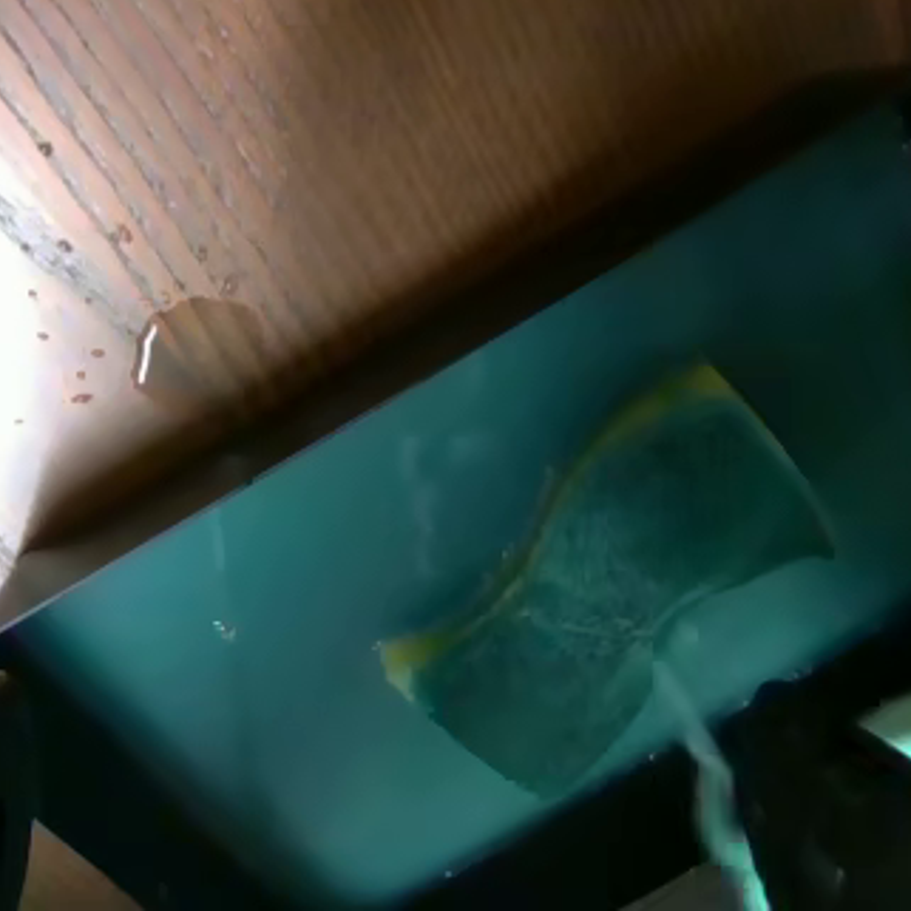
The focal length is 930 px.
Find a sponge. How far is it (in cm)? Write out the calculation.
Location: (625, 586)
Opposite edges: (448, 730), (775, 440)
Apparent size = sqrt((775 - 448)**2 + (730 - 440)**2) = 437 px
Actual size ~ 11.1 cm
Distance from the camera = focal length * actual size / apparent size = 930 * 11.1 / 437 = 23.6 cm
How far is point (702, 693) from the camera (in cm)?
28.9
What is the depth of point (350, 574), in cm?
24.5
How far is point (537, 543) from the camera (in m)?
0.238
